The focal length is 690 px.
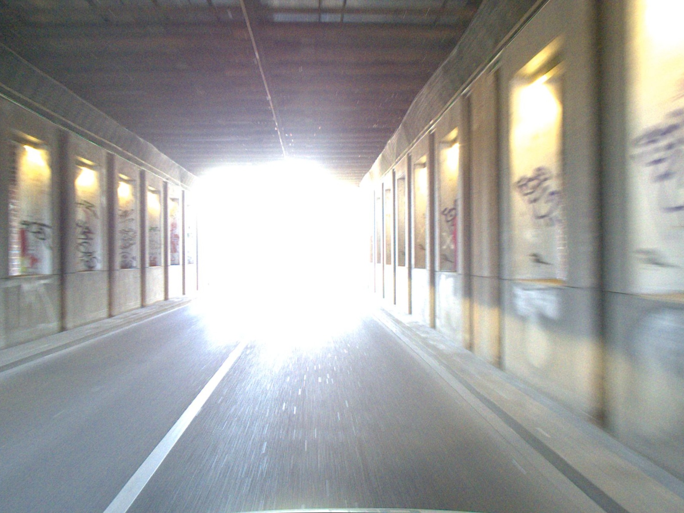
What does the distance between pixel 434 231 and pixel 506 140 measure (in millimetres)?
5643

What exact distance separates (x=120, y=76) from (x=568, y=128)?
9.05 m

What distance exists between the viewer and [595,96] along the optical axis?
6234 millimetres

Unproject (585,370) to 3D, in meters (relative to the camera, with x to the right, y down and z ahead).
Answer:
(2.19, 0.98, 6.27)

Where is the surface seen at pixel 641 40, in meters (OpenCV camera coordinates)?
(2.25, -1.54, 5.21)

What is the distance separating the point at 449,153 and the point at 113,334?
733 cm

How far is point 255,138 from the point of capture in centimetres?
1843

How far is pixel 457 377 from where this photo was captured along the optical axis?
8.88 metres

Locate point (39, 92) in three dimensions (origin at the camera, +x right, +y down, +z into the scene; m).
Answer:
(-5.42, -2.81, 12.28)

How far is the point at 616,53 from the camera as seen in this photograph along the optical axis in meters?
5.51

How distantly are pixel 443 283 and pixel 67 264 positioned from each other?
7.48 metres

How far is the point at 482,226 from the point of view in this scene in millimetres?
9772

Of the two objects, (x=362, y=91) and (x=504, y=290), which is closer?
(x=504, y=290)

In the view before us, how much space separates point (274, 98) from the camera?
46.0 ft

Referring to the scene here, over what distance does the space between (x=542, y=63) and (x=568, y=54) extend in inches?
46.7

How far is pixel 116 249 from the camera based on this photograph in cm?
1688

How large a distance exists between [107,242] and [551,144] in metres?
11.2

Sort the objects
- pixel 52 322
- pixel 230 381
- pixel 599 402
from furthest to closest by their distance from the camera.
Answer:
1. pixel 52 322
2. pixel 230 381
3. pixel 599 402

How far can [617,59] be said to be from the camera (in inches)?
217

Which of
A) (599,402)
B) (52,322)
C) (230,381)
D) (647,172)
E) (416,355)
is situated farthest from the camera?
(52,322)

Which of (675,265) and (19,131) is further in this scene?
(19,131)

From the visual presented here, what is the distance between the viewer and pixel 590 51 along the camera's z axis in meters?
6.26

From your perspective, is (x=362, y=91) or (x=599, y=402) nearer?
(x=599, y=402)
